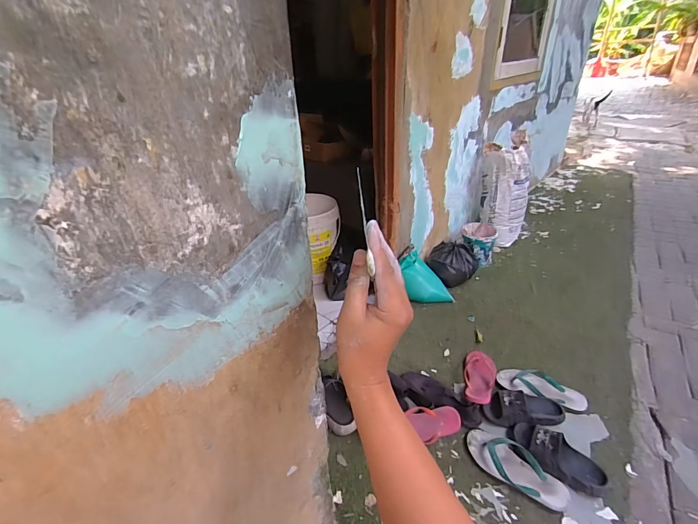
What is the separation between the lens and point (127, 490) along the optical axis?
1.178 ft

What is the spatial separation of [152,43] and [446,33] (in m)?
1.478

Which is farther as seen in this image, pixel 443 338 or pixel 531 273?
pixel 531 273

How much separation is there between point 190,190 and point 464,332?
1.280 m

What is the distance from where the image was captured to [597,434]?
1.045 m

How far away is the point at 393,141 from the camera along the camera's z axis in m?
1.370

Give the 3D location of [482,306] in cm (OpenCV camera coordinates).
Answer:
(54.6, 18.1, 152.3)

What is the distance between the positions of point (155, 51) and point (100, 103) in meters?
0.054

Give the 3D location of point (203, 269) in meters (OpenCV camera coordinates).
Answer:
(-0.135, 0.007, 0.346)

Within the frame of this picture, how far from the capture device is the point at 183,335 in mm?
353

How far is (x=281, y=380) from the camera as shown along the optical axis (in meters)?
0.489

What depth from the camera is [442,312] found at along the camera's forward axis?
1.513 metres

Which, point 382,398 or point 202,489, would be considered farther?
point 202,489

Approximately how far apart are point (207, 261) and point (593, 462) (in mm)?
1101

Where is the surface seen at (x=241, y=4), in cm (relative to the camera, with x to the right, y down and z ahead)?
(-8.6, -20.6, 29.7)

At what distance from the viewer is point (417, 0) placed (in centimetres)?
125.7

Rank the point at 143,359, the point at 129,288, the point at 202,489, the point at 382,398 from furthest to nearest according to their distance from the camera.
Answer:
the point at 202,489
the point at 382,398
the point at 143,359
the point at 129,288

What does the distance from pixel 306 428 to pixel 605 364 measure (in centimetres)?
119.7

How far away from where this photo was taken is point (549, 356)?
1297 mm

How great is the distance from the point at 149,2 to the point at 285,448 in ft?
1.789

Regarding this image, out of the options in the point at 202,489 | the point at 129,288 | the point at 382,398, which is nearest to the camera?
the point at 129,288

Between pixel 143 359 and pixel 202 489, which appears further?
pixel 202 489

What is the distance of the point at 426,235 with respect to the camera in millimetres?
1762
